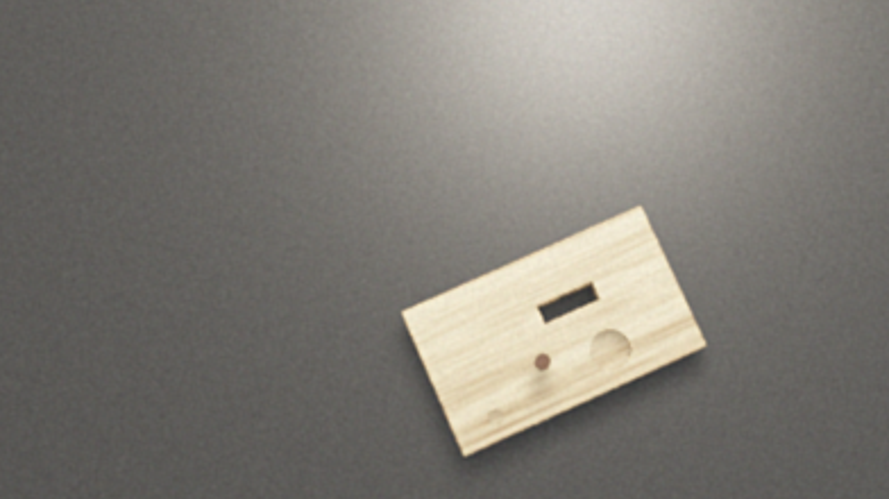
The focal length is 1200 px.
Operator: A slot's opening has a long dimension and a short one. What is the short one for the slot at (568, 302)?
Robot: 8 millimetres
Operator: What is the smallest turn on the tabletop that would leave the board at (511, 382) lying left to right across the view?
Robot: 24°
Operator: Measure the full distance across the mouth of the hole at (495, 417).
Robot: 6 millimetres
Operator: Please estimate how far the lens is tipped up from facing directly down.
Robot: 9°
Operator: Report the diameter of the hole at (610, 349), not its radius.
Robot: 16 millimetres
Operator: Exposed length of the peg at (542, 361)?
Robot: 18 millimetres
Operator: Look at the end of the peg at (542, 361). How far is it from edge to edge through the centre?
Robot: 6 millimetres
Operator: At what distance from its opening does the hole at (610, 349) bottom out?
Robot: 6 millimetres
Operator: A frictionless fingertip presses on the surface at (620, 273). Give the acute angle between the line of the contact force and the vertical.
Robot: 0°
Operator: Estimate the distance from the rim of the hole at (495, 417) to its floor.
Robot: 3 millimetres
